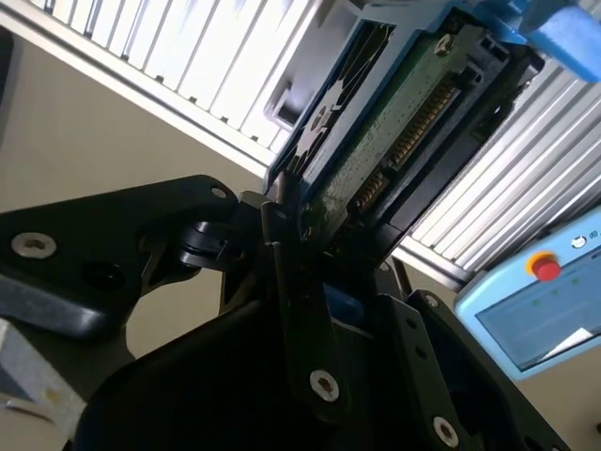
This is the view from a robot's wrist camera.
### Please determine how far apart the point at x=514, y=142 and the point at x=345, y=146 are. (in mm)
381 mm

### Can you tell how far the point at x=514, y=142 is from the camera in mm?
425 mm

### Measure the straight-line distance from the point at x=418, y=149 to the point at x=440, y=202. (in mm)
394 mm

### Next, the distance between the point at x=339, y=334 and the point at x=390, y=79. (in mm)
82 mm

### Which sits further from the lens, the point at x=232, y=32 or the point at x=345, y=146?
the point at x=232, y=32

